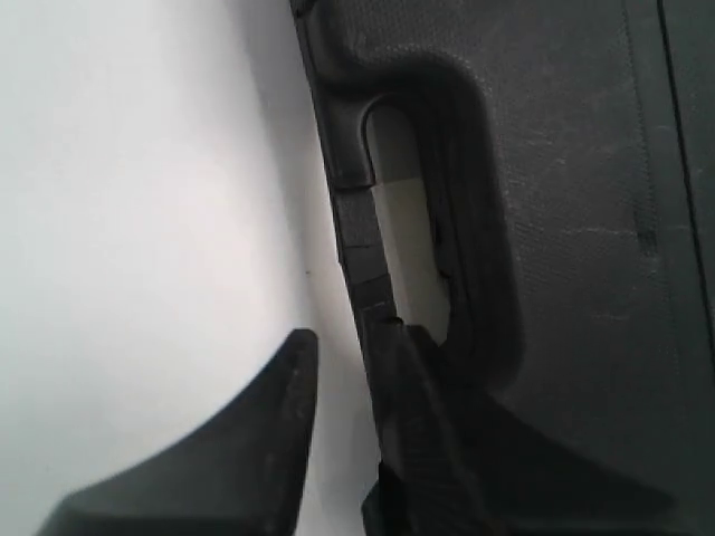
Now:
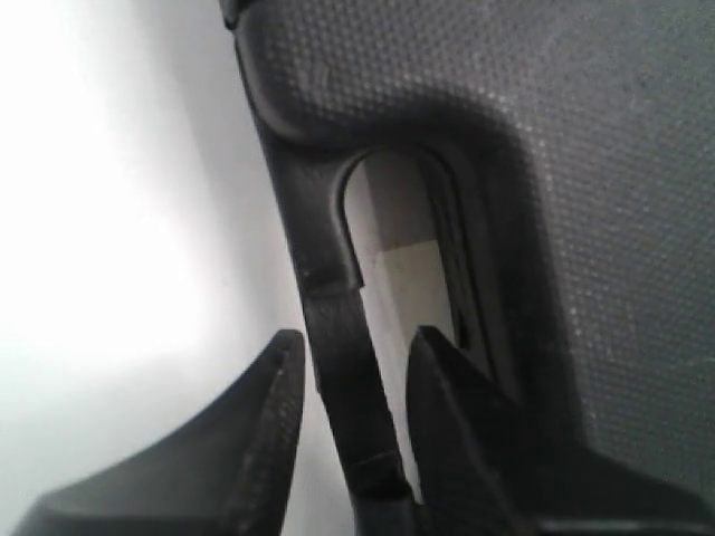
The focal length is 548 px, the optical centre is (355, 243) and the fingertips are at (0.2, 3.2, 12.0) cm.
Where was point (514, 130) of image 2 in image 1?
[473, 80]
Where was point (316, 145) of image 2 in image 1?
[354, 85]
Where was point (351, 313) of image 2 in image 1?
[365, 205]
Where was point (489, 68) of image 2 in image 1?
[460, 42]
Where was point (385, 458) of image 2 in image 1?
[385, 305]
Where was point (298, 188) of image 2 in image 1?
[338, 118]
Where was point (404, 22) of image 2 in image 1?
[412, 12]
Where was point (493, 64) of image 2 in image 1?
[462, 39]
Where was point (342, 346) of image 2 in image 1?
[358, 227]
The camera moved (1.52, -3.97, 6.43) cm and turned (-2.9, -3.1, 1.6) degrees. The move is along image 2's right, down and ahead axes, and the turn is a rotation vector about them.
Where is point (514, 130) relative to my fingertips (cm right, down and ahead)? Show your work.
Match in image 1: (473, 80)
Lens distortion: small
With the camera's turn undone = (473, 80) rotated by (2.9, 3.1, -1.6) degrees = (502, 43)
Disparity in y = 43 - 130 = -87 px
Pixels from centre = 43 - 243 = -200 px
Depth = (focal length * move down - pixels from centre * move ahead) / disparity = (548 * (-3.97) - (-200) * 6.43) / (-87) = (-2175.56 - (-1286)) / (-87) = -889.56 / (-87) = 10.2 cm
Right of the camera = (x - centre x) * depth / focal length = (514 - 355) * 10.2 / 548 = 3.0 cm
Down from the camera = (y - centre y) * depth / focal length = (130 - 243) * 10.2 / 548 = -2.1 cm
Offset = (right, down, depth) - fingertips = (3.0, -2.1, 10.2) - (0.2, 3.2, 12.0) = (2.8, -5.3, -1.8) cm
Between the fingers? no
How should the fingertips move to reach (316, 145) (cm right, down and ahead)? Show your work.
Match in image 1: (354, 85)
Lens distortion: small
With the camera's turn undone = (354, 85) rotated by (2.9, 3.1, -1.6) degrees = (379, 54)
Disparity in y = 54 - 145 = -91 px
Pixels from centre = 54 - 243 = -189 px
Depth = (focal length * move down - pixels from centre * move ahead) / disparity = (548 * (-3.97) - (-189) * 6.43) / (-91) = (-2175.56 - (-1215.27)) / (-91) = -960.29 / (-91) = 10.6 cm
Right of the camera = (x - centre x) * depth / focal length = (316 - 355) * 10.6 / 548 = -0.8 cm
Down from the camera = (y - centre y) * depth / focal length = (145 - 243) * 10.6 / 548 = -1.9 cm
Offset = (right, down, depth) - fingertips = (-0.8, -1.9, 10.6) - (0.2, 3.2, 12.0) = (-1.0, -5.1, -1.4) cm
Between the fingers? no
